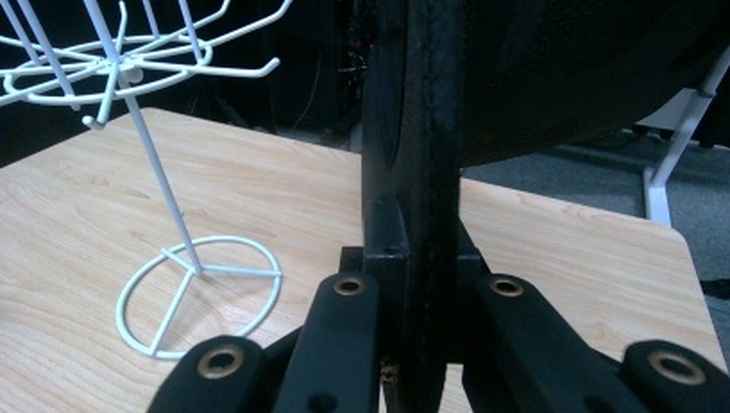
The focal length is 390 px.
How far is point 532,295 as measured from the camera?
2.81 inches

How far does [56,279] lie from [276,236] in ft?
0.667

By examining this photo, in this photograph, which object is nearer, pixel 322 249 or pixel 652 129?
pixel 322 249

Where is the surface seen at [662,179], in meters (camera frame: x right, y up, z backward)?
(1.088, 0.098, -1.406)

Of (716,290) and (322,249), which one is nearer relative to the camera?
(322,249)

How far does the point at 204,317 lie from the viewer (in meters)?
0.323

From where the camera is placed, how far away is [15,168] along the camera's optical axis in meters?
0.514

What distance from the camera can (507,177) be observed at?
5.100 ft

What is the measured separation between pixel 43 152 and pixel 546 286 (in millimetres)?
667

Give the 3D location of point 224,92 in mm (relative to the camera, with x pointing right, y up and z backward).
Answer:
(-584, 477, -1620)

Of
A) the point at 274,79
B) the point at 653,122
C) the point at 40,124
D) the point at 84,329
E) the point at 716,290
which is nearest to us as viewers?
the point at 84,329

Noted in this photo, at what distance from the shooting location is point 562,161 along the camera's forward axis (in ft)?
5.418

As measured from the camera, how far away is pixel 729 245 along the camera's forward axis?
4.008 feet

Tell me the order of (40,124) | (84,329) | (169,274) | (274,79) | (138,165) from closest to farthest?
1. (84,329)
2. (169,274)
3. (138,165)
4. (40,124)
5. (274,79)

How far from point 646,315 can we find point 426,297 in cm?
35.3

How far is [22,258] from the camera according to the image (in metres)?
0.381

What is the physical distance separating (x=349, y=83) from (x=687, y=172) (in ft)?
4.774

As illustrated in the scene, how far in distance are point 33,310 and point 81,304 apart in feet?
0.126

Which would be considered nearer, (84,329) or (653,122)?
(84,329)

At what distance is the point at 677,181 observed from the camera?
1519 mm

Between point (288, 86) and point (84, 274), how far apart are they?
1395mm

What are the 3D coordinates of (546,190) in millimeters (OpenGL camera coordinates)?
(696, 62, -1485)

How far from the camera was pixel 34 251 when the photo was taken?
0.389 metres
